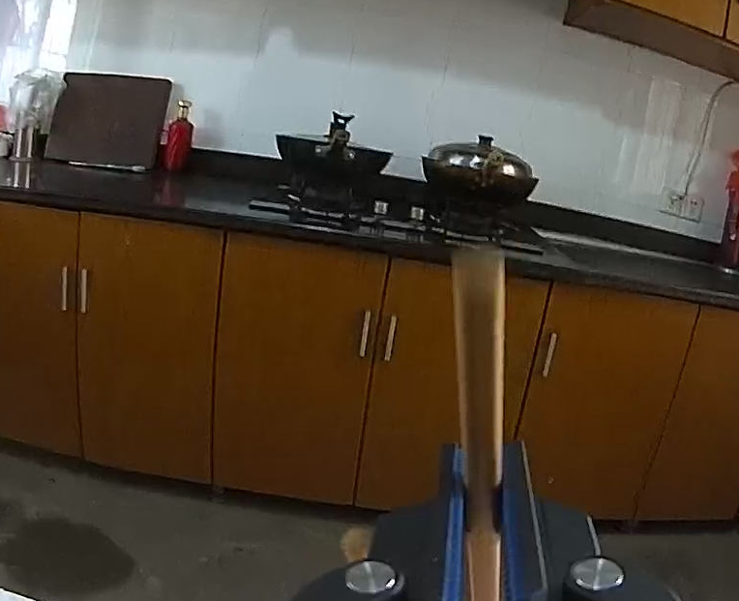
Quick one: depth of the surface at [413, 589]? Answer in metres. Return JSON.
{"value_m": 0.076}
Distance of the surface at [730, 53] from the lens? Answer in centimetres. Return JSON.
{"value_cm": 144.6}
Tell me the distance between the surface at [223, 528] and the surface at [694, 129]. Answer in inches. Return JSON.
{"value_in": 76.1}
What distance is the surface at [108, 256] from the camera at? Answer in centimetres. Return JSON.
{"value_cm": 132.4}
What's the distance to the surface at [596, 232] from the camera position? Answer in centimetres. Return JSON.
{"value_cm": 185.8}
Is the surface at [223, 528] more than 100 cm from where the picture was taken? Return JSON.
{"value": true}
